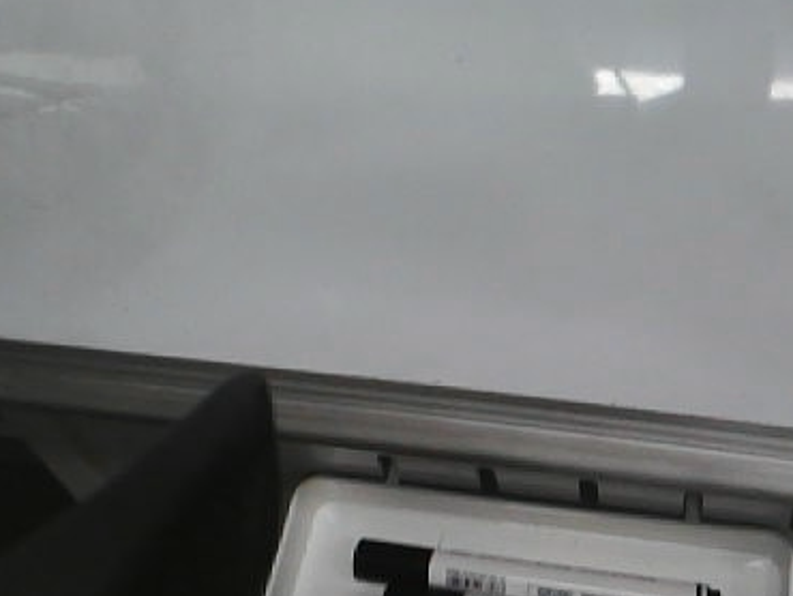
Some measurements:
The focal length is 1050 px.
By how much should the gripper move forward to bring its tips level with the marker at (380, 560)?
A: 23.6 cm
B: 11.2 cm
A: 23.6 cm
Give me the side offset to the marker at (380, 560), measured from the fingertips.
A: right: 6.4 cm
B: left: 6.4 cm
B: left: 6.4 cm
